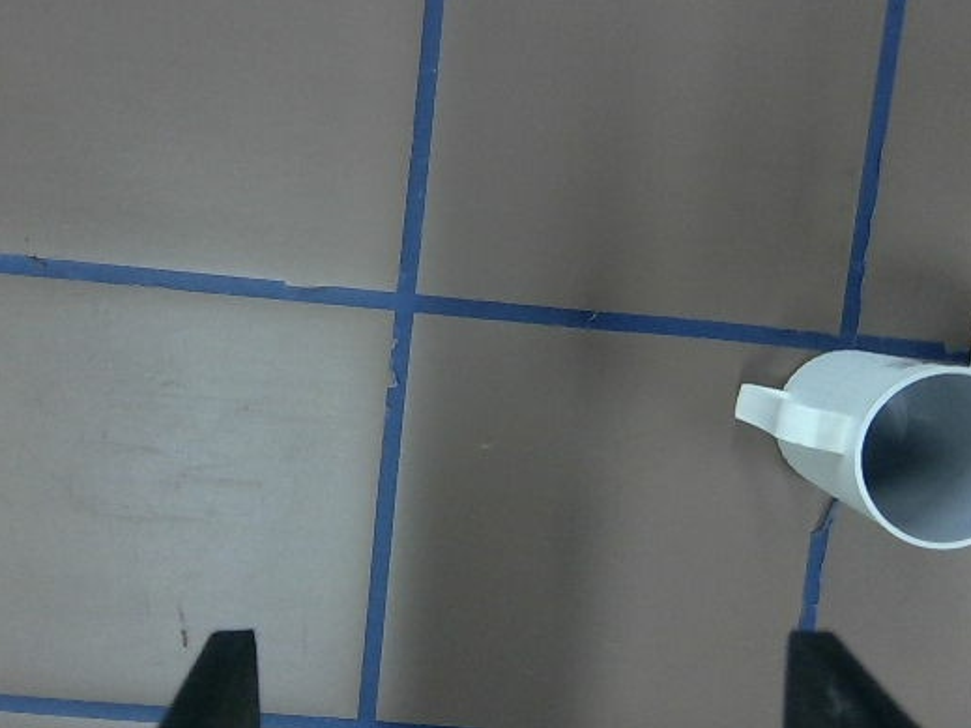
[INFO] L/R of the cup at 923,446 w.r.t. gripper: Right
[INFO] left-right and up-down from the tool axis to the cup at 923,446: 0.230 metres right, 0.026 metres down
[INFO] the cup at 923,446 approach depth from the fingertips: 0.279 metres
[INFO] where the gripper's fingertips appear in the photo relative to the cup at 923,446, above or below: Below
